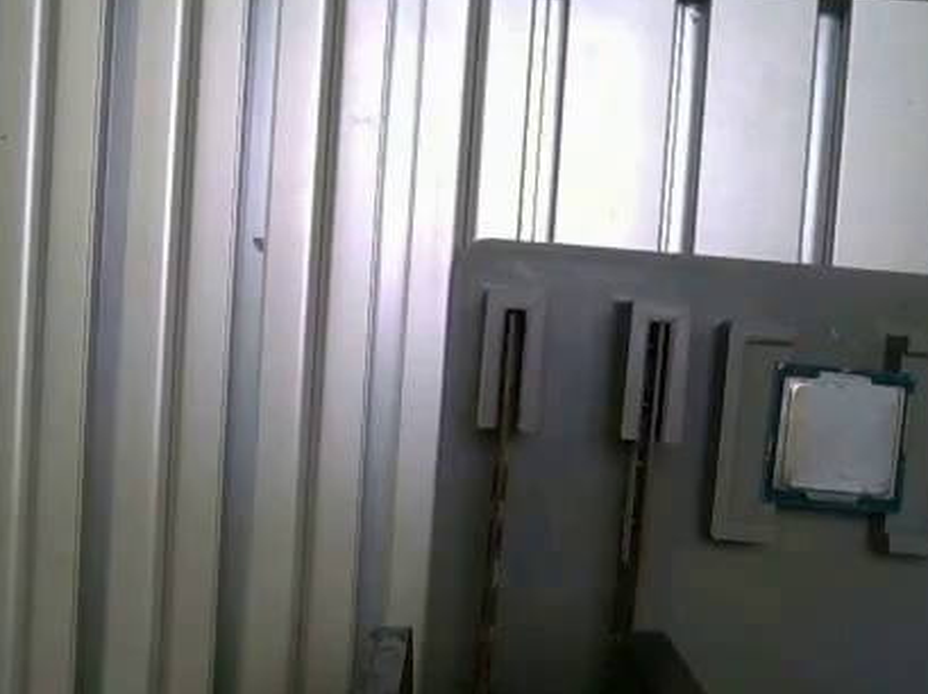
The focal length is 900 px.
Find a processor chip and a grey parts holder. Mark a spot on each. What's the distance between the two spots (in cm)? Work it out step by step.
Processor chip: at (833, 443), depth ≈ 22.9 cm
Grey parts holder: at (849, 624), depth ≈ 24.2 cm
Gap across the image ≈ 5.1 cm
Depth gap = 24.2 - 22.9 = 1.3 cm
Total distance = sqrt(gap across the image^2 + depth gap^2) = sqrt(5.1^2 + 1.3^2) = 5.3 cm
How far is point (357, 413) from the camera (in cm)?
24.5
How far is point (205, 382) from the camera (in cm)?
24.6
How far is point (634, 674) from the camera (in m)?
0.139
